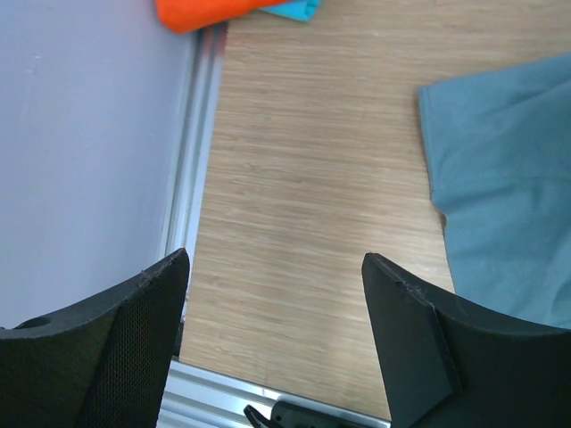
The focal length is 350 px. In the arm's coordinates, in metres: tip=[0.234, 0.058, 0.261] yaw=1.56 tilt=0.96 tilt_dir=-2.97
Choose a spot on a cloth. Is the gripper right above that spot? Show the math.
Cloth: pixel (496, 128)
Going straight down, the gripper lands at: (338, 244)
Offset right in the image ≈ 0.162 m
Offset up in the image ≈ 0.118 m
Image right, in the arm's axes = (cos(yaw), sin(yaw)) = (cos(1.56), sin(1.56)) = (0.011, 1.000)
Image up, in the arm's axes = (-sin(yaw), cos(yaw)) = (-1.000, 0.011)
Move = offset right × image right + offset up × image up = 0.162 × (0.011, 1.000) + 0.118 × (-1.000, 0.011) = (-0.116, 0.163) m
New position = tip + move = (0.234, 0.058) + (-0.116, 0.163) = (0.118, 0.221) m
Length of the move = √((-0.116)² + 0.163²) = 0.200 m
Lined up (within 0.02 m)? 0.200 ≥ 0.02, so no
